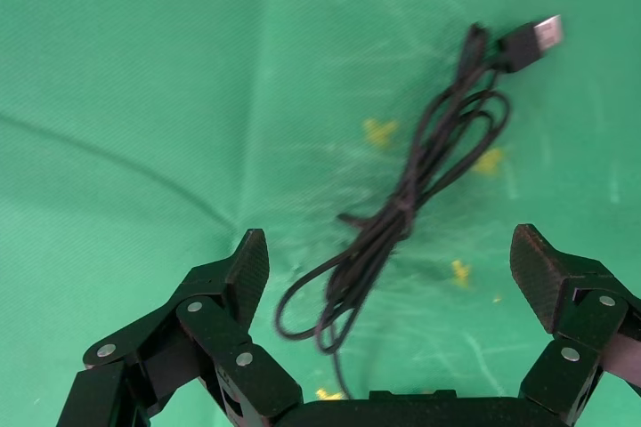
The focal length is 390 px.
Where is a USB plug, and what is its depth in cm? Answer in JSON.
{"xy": [523, 46], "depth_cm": 17.6}
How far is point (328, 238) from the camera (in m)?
0.195
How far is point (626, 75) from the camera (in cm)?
19.0
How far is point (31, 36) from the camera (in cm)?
15.8
